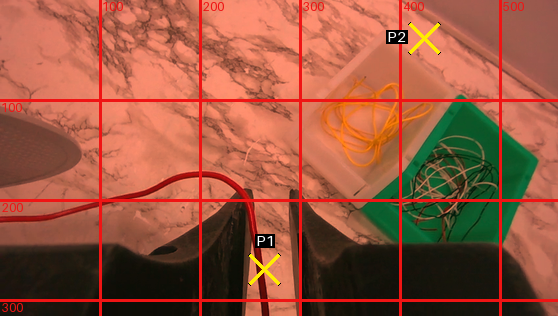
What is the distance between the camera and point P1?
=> 305mm
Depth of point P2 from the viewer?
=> 479mm
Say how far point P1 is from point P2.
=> 451mm
